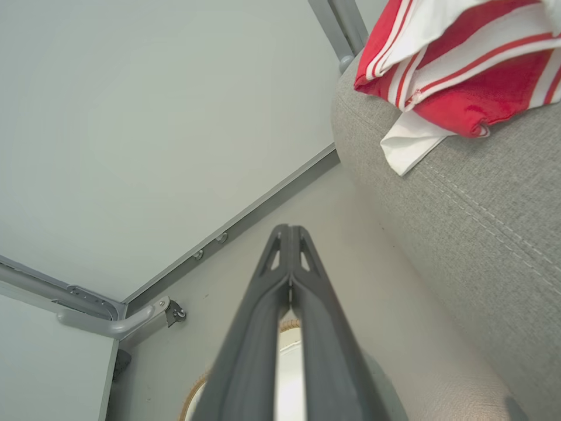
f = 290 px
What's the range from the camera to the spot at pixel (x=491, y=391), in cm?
36.4
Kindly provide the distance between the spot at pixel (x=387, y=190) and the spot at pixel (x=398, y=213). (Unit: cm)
2.6
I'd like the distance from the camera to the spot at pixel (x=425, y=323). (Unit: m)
0.455
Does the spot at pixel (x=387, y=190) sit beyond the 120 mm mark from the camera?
yep
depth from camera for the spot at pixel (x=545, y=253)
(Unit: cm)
15.0
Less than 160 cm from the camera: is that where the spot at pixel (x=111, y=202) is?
yep
